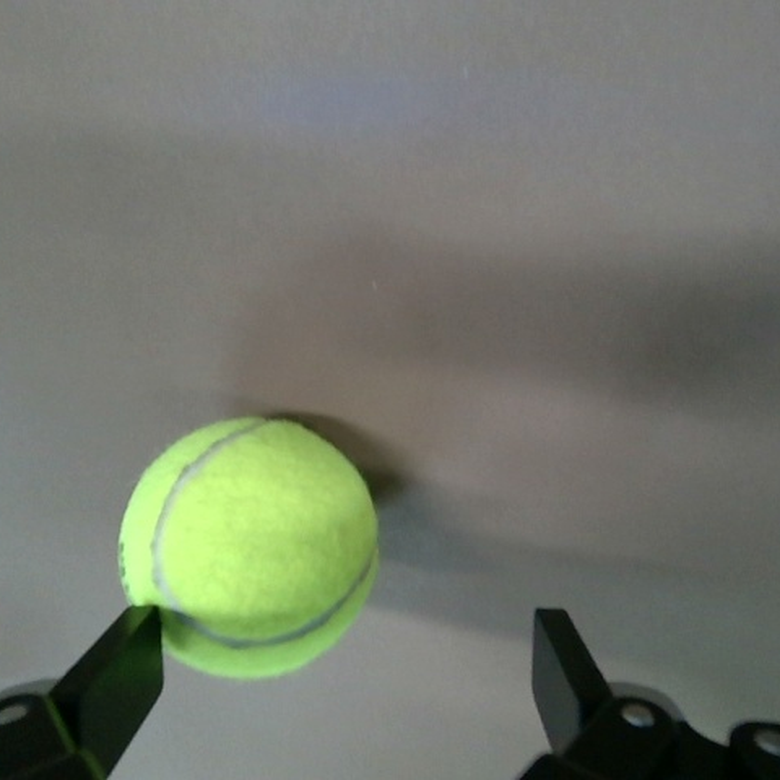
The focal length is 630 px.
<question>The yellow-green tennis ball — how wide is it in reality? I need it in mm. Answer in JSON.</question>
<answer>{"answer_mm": 61}</answer>
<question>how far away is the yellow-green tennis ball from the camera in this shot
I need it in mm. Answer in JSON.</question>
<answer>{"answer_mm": 140}</answer>
